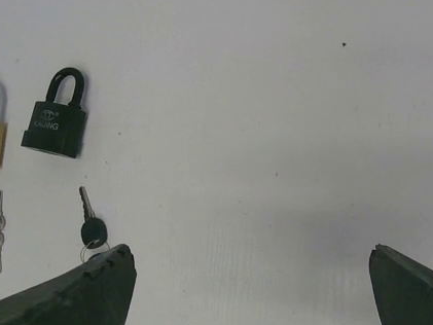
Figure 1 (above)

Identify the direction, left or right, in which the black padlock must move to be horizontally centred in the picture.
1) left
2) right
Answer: 2) right
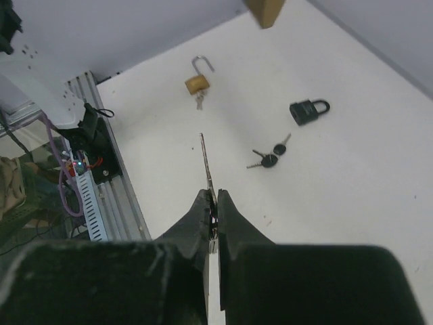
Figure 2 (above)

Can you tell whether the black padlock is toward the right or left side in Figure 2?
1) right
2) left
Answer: 1) right
